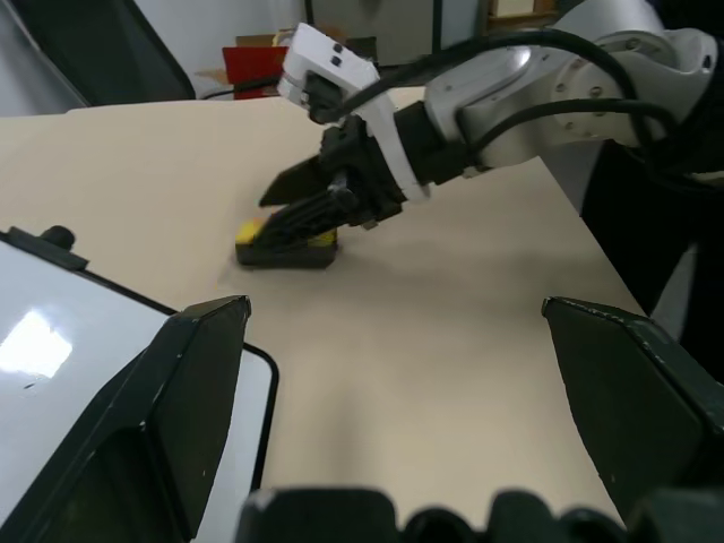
Could you estimate how far the eraser is from the camera (inches)? A rough figure will do. It may not be in the frame, in which case answer skip. 12 inches
